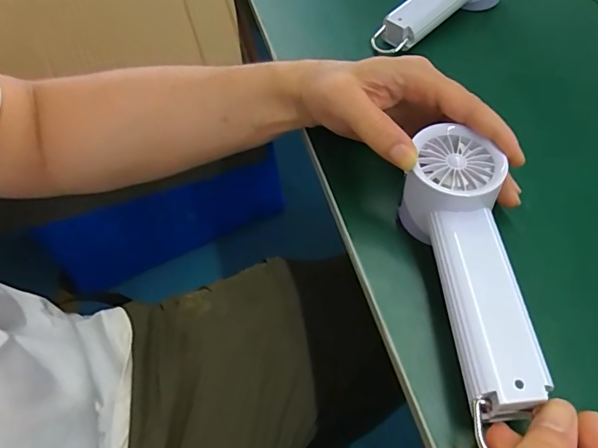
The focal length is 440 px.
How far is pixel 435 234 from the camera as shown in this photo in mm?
263

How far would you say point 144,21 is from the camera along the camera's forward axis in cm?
58.7

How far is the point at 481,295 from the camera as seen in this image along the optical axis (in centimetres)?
23.1

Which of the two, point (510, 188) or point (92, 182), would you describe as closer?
point (510, 188)

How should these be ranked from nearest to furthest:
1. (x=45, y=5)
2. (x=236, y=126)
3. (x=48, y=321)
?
1. (x=236, y=126)
2. (x=48, y=321)
3. (x=45, y=5)

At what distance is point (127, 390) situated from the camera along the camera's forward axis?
39.3cm

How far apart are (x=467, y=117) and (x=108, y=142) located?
27.6 centimetres

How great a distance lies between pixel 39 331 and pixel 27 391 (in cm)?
8.6

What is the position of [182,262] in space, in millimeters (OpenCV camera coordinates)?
(-302, 98, 1266)

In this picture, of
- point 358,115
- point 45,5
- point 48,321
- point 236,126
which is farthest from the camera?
point 45,5

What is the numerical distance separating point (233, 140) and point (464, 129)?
18.3 cm

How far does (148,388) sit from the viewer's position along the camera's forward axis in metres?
0.402

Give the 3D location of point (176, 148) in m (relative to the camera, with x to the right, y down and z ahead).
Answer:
(-0.096, -0.062, 0.373)

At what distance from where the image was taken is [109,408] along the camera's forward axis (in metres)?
0.381

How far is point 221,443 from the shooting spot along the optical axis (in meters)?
0.398

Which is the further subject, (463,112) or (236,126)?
(236,126)

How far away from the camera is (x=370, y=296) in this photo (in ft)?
0.939

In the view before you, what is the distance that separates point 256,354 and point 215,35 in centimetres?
40.2

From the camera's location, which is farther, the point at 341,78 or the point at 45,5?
the point at 45,5

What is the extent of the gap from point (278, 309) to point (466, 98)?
0.271 m

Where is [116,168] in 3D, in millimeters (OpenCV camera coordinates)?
(-143, -47, 382)

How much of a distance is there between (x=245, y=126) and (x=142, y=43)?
0.328 metres

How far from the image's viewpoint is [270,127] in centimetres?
35.1
